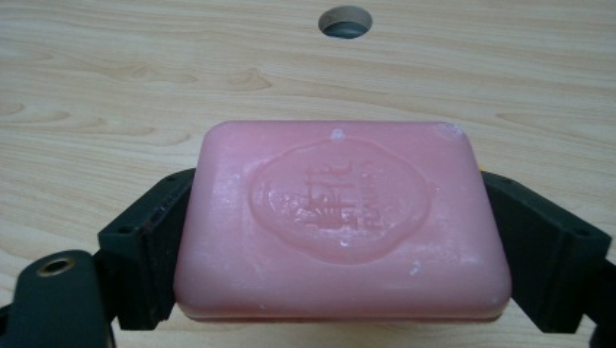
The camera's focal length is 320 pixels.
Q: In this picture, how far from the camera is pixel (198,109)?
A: 25.5 centimeters.
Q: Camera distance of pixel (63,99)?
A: 27.7 centimeters.
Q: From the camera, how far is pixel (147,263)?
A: 6.5 centimeters.
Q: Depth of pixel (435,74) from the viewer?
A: 25.0 centimeters.
